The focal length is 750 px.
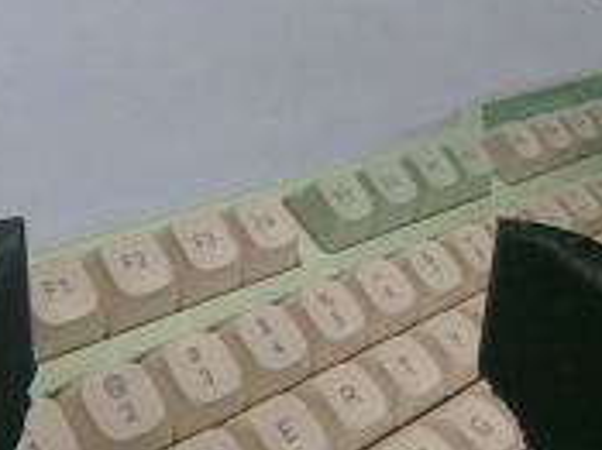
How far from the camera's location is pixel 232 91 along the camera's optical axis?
0.297 metres

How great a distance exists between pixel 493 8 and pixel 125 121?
28.4cm

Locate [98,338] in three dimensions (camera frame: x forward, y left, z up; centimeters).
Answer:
(14.6, 4.1, -2.3)

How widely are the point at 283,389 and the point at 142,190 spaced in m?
0.101

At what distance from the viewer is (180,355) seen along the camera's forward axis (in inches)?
5.73

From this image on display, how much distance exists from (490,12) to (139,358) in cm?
37.3

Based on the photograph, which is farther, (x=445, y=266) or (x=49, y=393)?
(x=445, y=266)

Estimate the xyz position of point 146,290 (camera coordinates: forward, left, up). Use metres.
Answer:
(0.153, 0.033, -0.014)

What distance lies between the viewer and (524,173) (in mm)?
258

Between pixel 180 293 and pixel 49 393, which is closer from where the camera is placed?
pixel 49 393

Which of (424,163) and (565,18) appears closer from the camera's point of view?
(424,163)

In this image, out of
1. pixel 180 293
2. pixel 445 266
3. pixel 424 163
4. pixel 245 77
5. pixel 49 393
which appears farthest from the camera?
pixel 245 77

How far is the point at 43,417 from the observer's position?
12.4cm

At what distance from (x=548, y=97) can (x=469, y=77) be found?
0.075 metres

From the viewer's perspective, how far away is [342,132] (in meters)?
0.302

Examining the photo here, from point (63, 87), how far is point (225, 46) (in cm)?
8.6

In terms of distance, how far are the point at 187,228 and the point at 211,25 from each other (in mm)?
188

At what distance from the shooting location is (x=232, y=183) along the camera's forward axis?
25.2 cm

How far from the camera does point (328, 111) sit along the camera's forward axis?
311 millimetres

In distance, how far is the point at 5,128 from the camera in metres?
0.232

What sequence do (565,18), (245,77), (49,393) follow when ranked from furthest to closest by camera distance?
(565,18) → (245,77) → (49,393)

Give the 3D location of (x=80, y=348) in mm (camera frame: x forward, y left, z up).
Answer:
(144, 44, -25)

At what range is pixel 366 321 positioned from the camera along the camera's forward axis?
179mm
